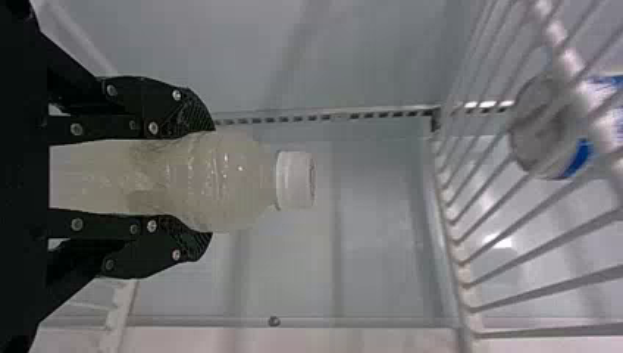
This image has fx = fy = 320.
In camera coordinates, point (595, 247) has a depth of 0.284 m.
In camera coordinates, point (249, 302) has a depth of 0.282 m.
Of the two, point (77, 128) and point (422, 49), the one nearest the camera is point (77, 128).
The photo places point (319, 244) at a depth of 0.300 m.
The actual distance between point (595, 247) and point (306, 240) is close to 0.261 m.
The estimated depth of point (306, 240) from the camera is 0.302 m.
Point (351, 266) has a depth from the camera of 0.289 m.
